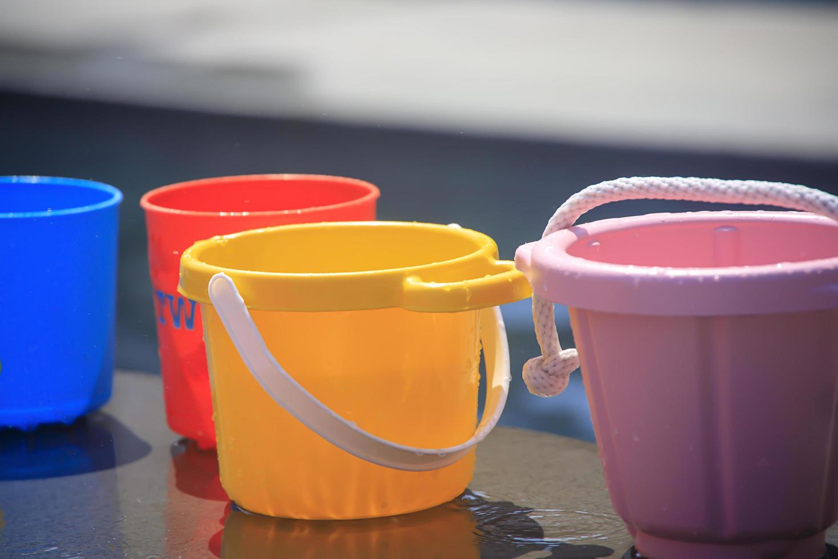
Operator: Guess how far the white plastic handle @ (328, 416) is from the lens.
Robot: 83.1 cm.
Operator: Estimate the distance between the camera and the plastic toy bucket @ (350, 363).
Robot: 85.4 cm.
Operator: The red bucket @ (213, 219) to the yellow bucket spout lip @ (363, 284), how far?
Robot: 18.1 cm.
Operator: From the camera, how far is the rope knot @ (550, 372)?
Robot: 85.9 cm.
Operator: Tell me the distance from the viewpoint to the yellow bucket spout lip @ (363, 284).
Robot: 83.5 cm.
Operator: Determine whether the red bucket @ (213, 219) is positioned at a distance of less than 200 cm from the camera.
Robot: Yes.
Operator: Tell me the distance between the camera and the surface at (625, 429).
Robot: 78.6 cm.
Operator: Find the distance between the surface at (693, 417) and the camera.
Robot: 76.5 cm.
